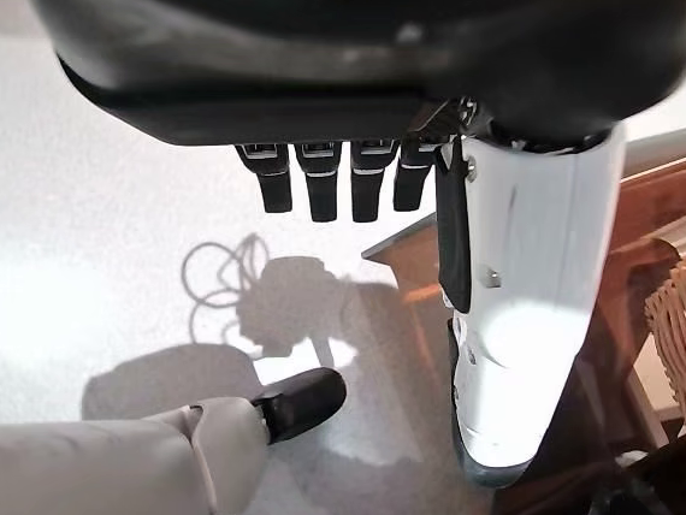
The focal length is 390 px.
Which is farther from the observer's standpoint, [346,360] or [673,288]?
[346,360]

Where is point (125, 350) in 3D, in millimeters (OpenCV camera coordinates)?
(-267, 114, 480)

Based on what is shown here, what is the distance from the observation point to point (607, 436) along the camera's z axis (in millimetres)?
614

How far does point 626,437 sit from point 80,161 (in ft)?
3.021

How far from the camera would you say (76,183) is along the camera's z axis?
53.2cm

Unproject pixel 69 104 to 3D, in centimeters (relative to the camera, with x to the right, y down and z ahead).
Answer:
(-40.7, -22.8, 56.7)

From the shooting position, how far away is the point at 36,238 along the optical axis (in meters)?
0.502

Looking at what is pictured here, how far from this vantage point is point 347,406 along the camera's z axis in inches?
19.83

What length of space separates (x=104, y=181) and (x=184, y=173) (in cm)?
10.7

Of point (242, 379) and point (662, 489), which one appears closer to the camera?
point (662, 489)

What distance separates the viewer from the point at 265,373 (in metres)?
0.500

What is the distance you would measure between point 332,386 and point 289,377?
5.7cm

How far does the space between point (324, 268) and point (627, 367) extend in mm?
517

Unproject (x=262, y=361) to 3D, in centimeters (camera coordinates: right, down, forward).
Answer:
(-10.3, 13.4, 50.4)

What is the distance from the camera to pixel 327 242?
22.48 inches

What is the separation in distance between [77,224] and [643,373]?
85.8 centimetres

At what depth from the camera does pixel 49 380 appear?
0.457m

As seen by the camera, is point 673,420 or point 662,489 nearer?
point 662,489

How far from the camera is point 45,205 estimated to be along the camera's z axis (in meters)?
0.517

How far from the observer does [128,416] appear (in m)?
0.461

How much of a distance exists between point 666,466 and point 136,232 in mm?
575
